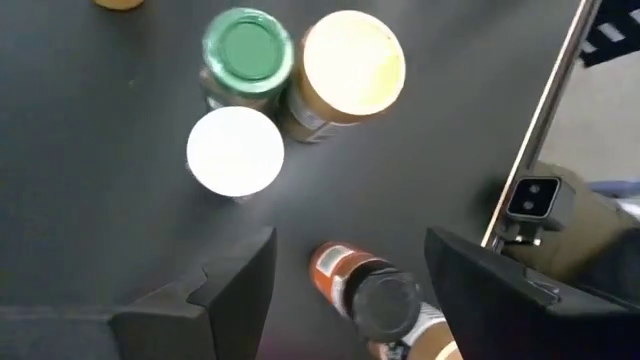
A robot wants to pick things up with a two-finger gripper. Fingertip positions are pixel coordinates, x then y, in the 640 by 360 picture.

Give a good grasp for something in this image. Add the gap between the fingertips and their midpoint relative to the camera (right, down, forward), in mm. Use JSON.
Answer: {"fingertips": [[175, 139], [291, 173]], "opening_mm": 68, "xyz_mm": [-50, -15, 188]}

